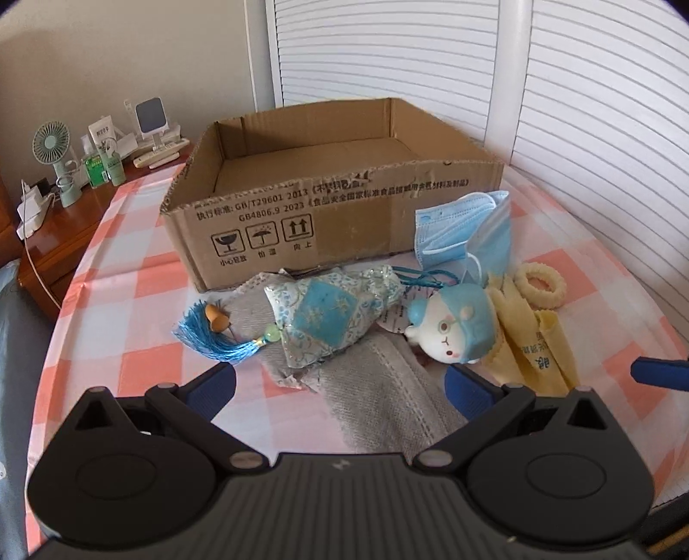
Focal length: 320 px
What's the depth to the blue patterned sachet at [327, 318], in cm?
17
Need depth of the grey cloth at [379, 387] from the camera. Use cm.
16
Along the viewing direction, how far away is pixel [124, 78], in cm?
58
Now determine: the yellow cloth at [529, 340] or the empty cardboard box at [331, 202], which is farther from the camera?
empty cardboard box
For pixel [552, 212] and the tassel at [214, 340], whose distance to the camera is larger?
pixel [552, 212]
pixel [132, 315] vs pixel [512, 483], which is further away
pixel [132, 315]
